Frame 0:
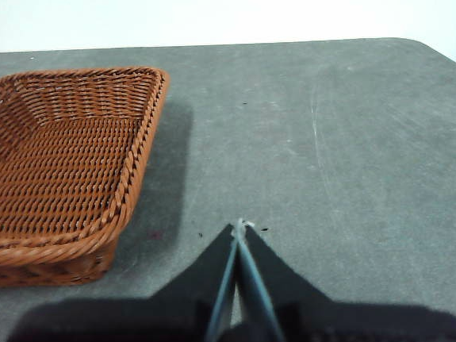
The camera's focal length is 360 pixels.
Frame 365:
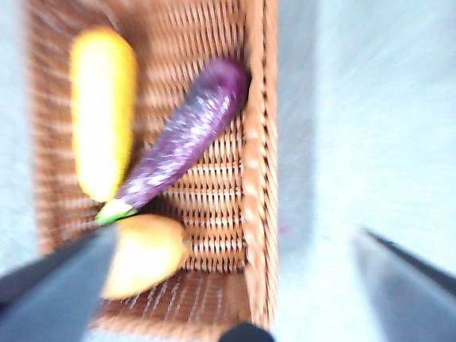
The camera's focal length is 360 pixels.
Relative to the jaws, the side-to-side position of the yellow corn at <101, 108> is 10.5 centimetres left.
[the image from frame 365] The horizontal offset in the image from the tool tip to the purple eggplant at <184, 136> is 4.3 centimetres left.
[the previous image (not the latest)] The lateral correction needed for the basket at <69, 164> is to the left.
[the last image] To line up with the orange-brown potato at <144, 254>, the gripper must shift left.
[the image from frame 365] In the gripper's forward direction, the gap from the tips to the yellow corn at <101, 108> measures 16.0 centimetres.
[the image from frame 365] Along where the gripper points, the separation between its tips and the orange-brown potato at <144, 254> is 11.4 centimetres.
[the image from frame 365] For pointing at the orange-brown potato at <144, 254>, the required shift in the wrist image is down.
